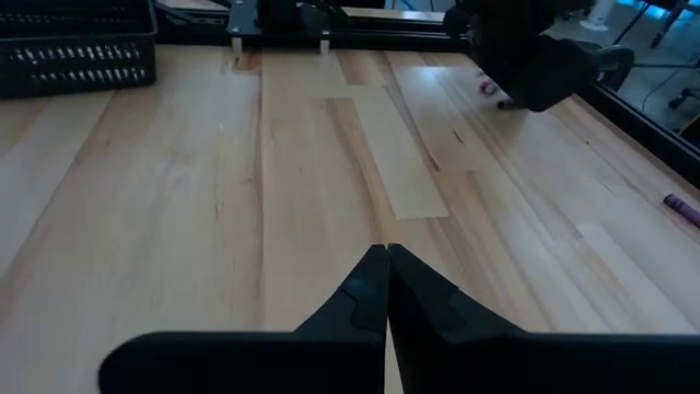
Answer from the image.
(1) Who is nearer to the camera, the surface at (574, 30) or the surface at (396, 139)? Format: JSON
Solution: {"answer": "surface at (396, 139)"}
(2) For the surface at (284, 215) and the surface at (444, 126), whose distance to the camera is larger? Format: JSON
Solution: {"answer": "surface at (444, 126)"}
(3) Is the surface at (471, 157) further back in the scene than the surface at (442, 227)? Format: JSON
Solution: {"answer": true}
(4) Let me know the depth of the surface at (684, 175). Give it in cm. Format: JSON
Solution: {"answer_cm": 33.3}
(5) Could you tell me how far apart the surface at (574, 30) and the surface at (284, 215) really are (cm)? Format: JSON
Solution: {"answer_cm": 417.6}
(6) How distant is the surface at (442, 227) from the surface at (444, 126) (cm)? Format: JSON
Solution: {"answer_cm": 14.0}
